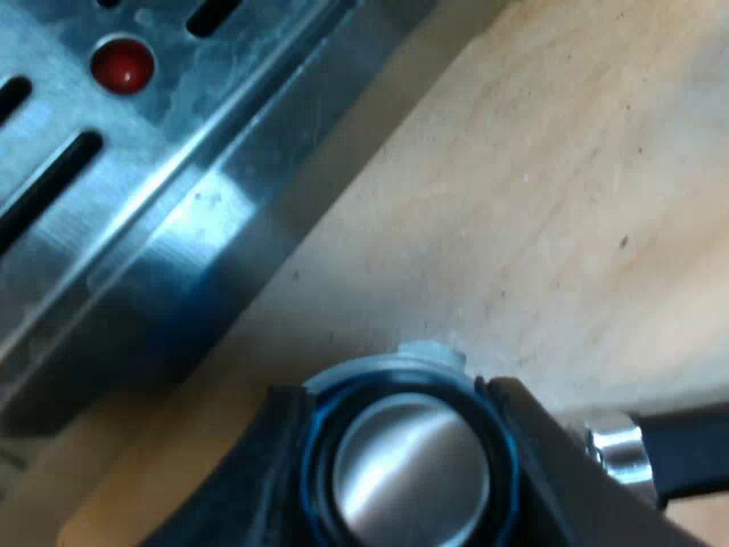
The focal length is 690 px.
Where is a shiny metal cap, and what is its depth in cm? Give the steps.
Location: (411, 479)
Edges: (333, 470), (489, 470)
Size in the image = 489 - 333 = 156 px
Actual size ≈ 2.1 cm
Distance from the camera = focal length * actual size / size in the image = 690 * 2.1 / 156 = 9.3 cm
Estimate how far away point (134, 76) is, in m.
0.102
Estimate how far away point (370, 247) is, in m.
0.158
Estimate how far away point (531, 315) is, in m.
0.162
